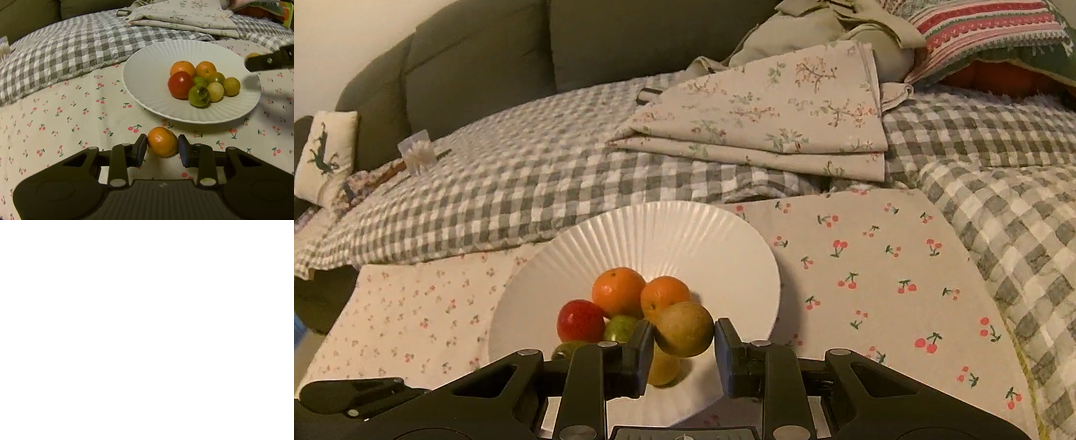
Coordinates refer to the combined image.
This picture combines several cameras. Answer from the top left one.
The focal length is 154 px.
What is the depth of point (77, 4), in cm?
57.5
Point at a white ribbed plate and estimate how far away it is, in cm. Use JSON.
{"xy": [144, 78], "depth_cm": 23.4}
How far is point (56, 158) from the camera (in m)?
0.16
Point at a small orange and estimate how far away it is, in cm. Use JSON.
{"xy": [162, 141], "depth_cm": 14.9}
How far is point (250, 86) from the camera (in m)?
0.21
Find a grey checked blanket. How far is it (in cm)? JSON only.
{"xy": [62, 46], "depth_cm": 28.2}
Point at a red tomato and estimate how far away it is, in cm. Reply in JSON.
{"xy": [180, 85], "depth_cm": 20.4}
